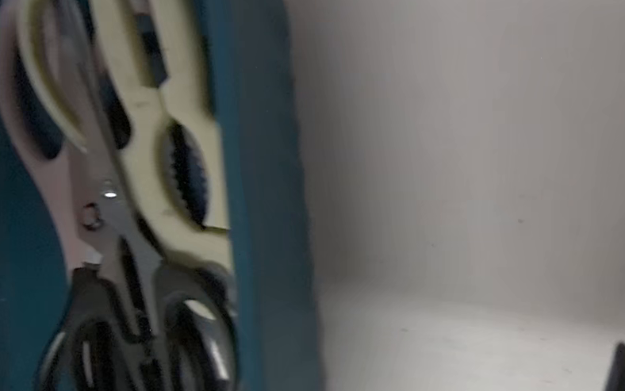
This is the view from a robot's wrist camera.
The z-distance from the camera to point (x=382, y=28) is 7.8 in.
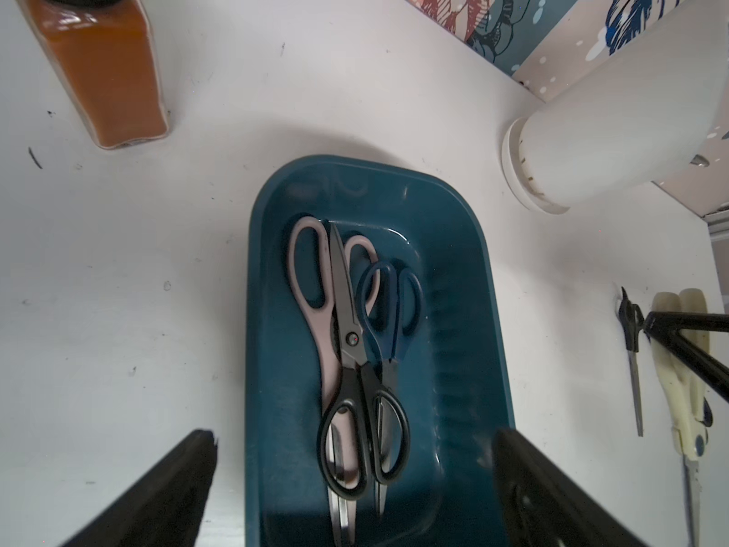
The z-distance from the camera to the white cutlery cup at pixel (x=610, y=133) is 10.6 in.
